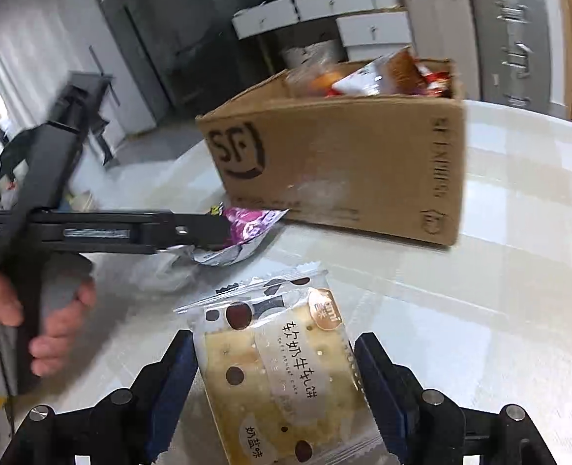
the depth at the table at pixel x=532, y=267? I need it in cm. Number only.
16.7

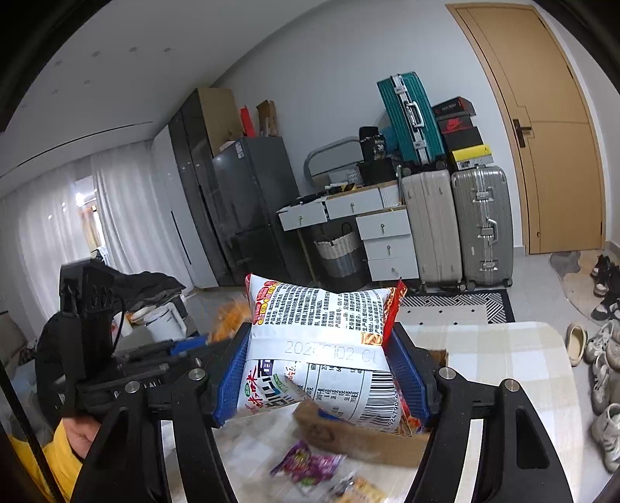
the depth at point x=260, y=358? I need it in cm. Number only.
9.2

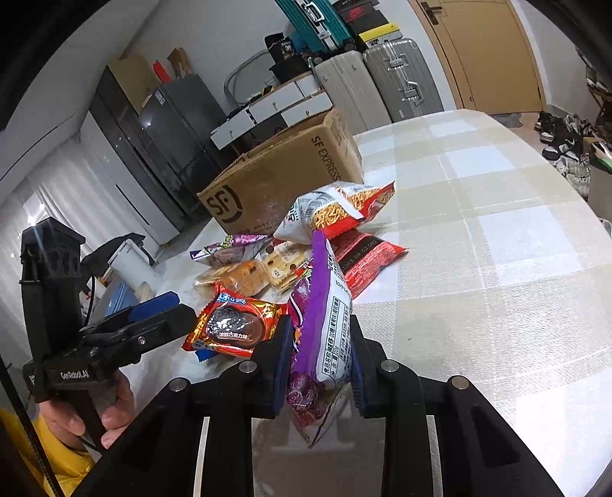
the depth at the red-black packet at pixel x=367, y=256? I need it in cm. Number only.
17.3

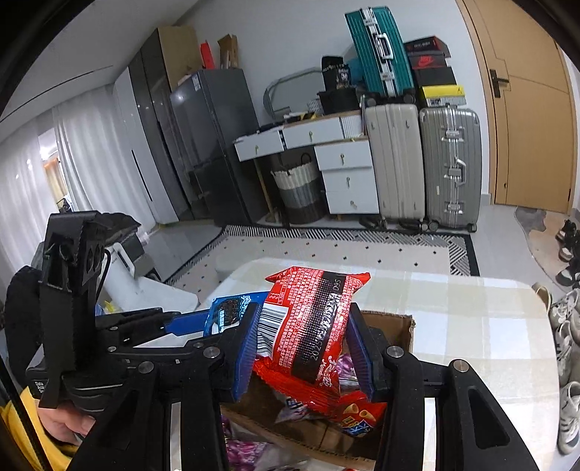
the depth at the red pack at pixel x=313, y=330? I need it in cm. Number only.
10.5

